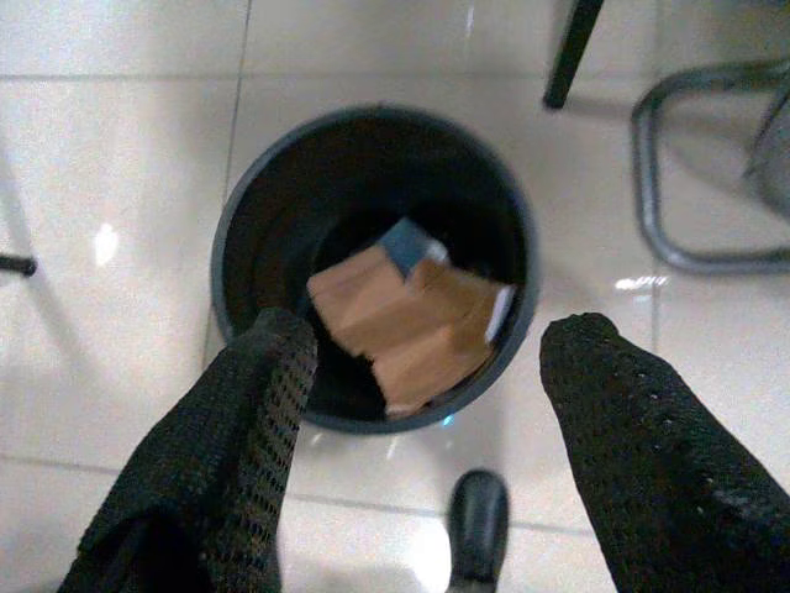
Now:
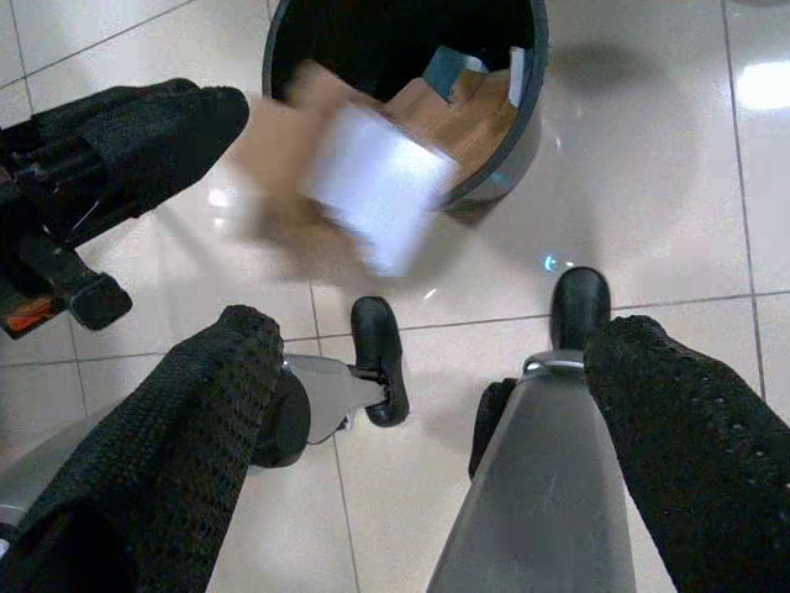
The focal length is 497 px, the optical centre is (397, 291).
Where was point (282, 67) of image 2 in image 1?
[248, 209]
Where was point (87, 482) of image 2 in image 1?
on the gripper
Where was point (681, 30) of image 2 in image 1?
[620, 278]
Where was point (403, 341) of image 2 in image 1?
[281, 504]
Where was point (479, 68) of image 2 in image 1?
[442, 259]
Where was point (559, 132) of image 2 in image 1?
hidden
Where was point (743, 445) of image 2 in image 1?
on the gripper
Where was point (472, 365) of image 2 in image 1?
[352, 550]
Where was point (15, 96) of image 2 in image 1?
out of view
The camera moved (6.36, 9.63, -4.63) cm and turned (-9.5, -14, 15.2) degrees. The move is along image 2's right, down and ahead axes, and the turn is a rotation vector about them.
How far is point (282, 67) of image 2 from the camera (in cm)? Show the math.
In image 1: (248, 209)
Lens distortion: small
Corrected for the turn = (248, 209) rotated by (9.5, 14, -15.2) degrees = (343, 154)
Shift in y = 154 − 67 = 87 px
Pixels from centre = 154 − 291 = -137 px
Depth = (focal length × move down − pixels from centre × move ahead) / shift = (497 × 9.63 − (-137) × (-4.63)) / 87 = (4786.11 − 634.31) / 87 = 4151.8 / 87 = 47.7 cm
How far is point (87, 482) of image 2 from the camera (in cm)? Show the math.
In image 1: it moves with the camera, so can't triangulate
Depth by eye ≈ 5.6 cm
